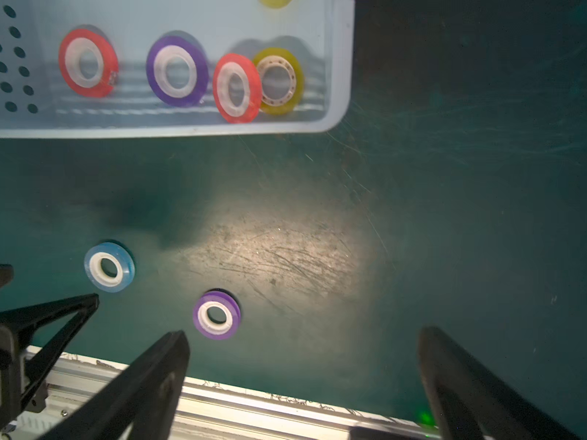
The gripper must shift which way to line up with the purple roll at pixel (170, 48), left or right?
Going by the photo, left.
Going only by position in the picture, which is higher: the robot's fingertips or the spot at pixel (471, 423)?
In the picture, the robot's fingertips appear higher than the spot at pixel (471, 423).
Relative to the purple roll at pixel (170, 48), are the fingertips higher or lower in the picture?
In the picture, the fingertips appear lower than the purple roll at pixel (170, 48).
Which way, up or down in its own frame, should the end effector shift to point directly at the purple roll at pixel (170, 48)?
Move up.
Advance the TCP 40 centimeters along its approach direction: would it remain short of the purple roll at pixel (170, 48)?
nope
